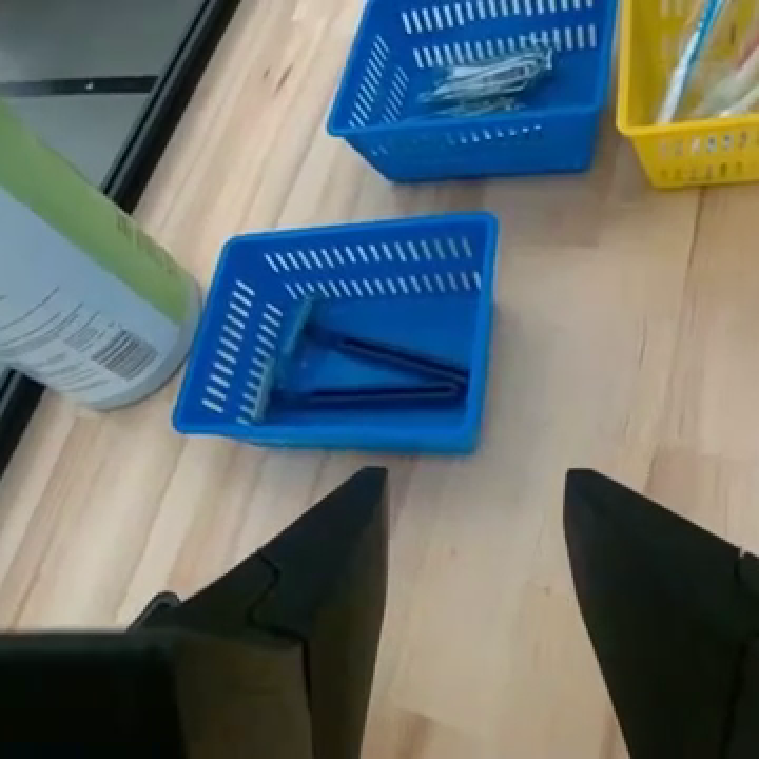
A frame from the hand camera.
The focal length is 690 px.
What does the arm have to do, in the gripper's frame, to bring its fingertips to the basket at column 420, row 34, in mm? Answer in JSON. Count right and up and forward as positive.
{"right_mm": -11, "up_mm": 117, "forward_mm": 380}
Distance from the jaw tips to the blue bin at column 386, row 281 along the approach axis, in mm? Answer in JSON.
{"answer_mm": 272}
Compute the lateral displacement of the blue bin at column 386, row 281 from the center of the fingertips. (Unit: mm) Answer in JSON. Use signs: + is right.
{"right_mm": -29}
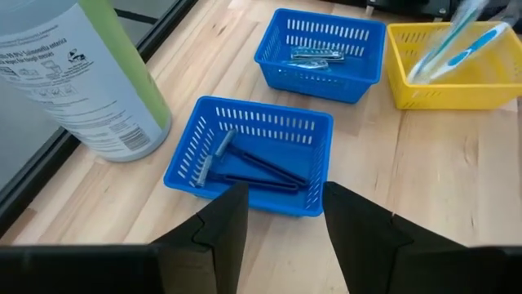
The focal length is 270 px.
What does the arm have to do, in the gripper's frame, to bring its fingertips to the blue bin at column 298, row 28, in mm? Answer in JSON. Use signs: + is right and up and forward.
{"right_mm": 40, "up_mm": 91, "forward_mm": 327}
